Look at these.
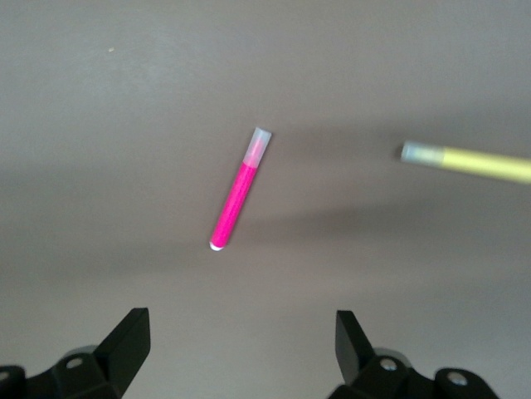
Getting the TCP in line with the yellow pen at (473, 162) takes 21 cm to the right and 8 cm up.
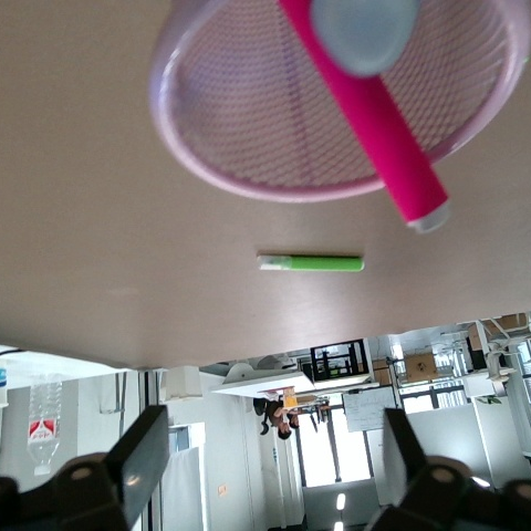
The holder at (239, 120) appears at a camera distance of 13 cm.
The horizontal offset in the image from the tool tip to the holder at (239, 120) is 1 cm to the left.
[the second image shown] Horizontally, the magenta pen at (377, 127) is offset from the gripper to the right.
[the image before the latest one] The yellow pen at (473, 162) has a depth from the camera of 30 cm.
